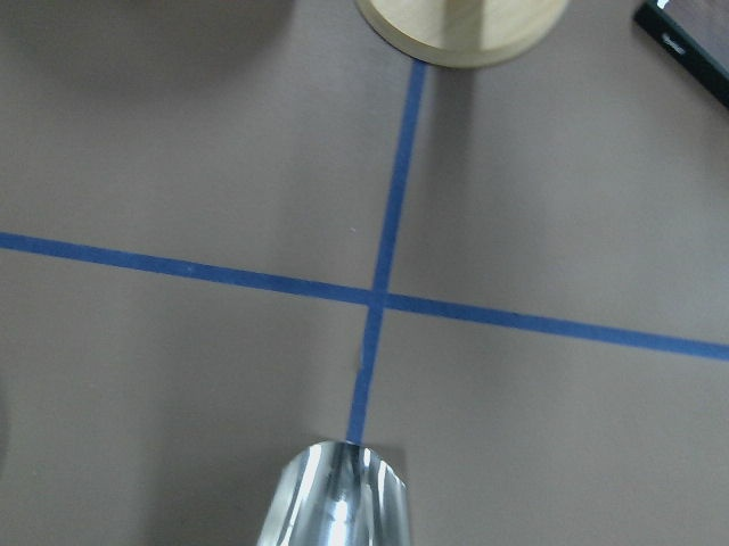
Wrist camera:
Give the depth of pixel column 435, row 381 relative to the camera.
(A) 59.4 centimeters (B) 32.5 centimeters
(B) 32.5 centimeters
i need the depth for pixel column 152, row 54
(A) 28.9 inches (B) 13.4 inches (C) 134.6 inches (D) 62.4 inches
(B) 13.4 inches
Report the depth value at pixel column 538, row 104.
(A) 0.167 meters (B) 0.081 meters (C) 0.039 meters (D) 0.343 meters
(D) 0.343 meters
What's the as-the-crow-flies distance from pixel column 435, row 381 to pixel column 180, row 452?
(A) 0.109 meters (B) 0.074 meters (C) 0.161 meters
(C) 0.161 meters
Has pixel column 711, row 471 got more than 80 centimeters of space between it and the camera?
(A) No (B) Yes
(A) No
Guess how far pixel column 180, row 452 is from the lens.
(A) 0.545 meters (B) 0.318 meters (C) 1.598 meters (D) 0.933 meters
(B) 0.318 meters
